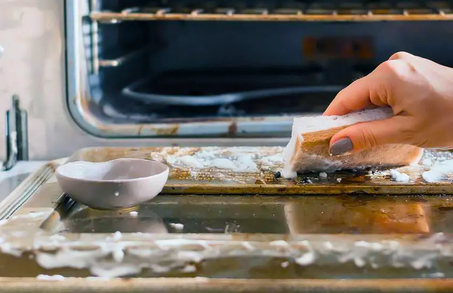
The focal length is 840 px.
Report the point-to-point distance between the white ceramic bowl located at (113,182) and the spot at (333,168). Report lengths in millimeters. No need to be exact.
244mm
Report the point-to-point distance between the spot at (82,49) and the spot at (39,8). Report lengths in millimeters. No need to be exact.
70mm
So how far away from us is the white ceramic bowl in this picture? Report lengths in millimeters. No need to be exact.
758mm
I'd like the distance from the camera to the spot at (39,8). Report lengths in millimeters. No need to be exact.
1005mm
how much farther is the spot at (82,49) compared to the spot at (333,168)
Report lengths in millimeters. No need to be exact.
146mm
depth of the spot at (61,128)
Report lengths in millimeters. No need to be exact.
1034mm
